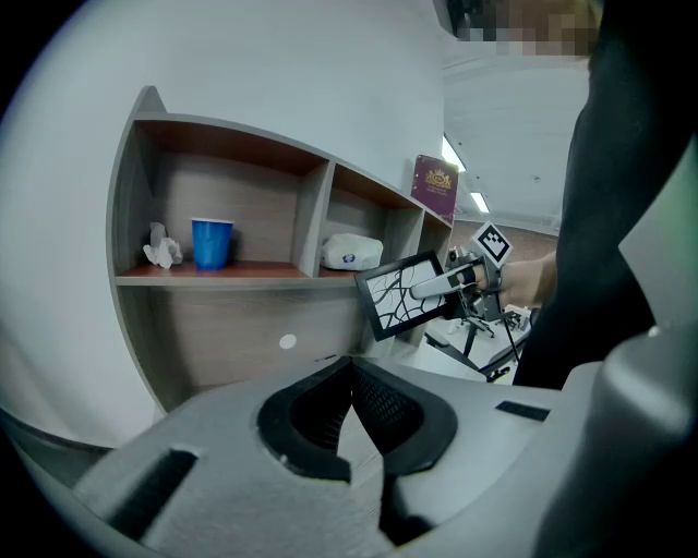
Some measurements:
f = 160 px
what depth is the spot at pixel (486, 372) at 57.7 cm from the camera.
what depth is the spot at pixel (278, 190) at 32.6 cm from the camera.
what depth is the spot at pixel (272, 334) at 41.2 cm from the camera.
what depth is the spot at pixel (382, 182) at 31.8 cm from the camera.
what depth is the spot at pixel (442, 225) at 56.7 cm from the camera.
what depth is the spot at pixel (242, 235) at 31.1 cm from the camera.
